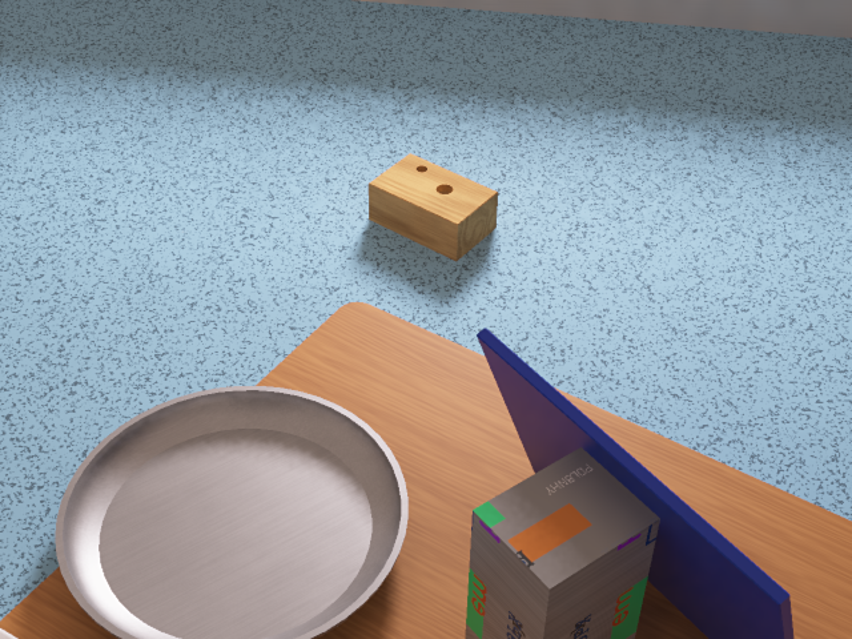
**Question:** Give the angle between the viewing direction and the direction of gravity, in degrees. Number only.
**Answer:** 48

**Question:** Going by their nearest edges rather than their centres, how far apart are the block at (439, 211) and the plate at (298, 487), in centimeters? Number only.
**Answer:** 14.2

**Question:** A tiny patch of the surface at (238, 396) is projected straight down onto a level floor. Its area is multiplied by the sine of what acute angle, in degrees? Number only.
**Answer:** 29

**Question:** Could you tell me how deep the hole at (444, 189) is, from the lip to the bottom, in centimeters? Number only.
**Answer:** 0.5

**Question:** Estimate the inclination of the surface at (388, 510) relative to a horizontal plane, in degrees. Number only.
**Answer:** 37

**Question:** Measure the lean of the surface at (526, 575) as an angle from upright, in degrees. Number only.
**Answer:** 1

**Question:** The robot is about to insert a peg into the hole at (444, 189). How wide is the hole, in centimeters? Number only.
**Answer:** 1.0

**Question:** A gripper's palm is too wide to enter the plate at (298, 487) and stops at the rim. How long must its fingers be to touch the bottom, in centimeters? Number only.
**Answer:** 1.3

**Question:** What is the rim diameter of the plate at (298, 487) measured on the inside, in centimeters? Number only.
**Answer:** 14.5

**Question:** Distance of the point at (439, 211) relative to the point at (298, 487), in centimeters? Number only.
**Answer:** 19.4

